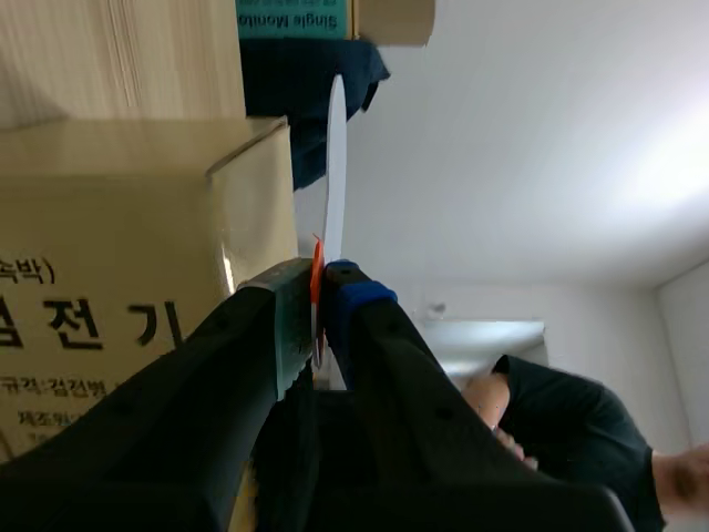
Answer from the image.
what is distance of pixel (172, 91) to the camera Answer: 11.8 in
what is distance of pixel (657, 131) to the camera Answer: 52.3 in
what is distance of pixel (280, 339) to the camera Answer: 4.1 in
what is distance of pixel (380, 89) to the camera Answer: 49.4 in
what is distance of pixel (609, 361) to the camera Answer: 94.2 in
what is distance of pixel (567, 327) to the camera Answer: 97.8 in
